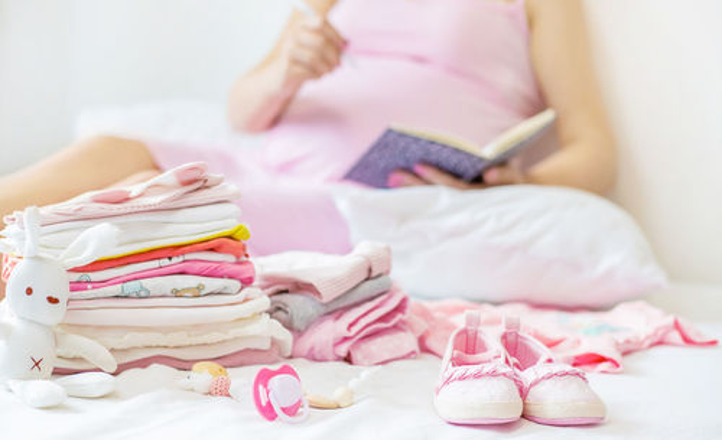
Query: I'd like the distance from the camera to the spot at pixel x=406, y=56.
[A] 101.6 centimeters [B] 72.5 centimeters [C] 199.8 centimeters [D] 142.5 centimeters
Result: [C]
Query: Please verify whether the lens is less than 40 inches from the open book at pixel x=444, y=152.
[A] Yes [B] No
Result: [B]
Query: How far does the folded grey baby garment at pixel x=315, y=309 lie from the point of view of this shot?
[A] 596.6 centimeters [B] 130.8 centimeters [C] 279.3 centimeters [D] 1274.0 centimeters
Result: [B]
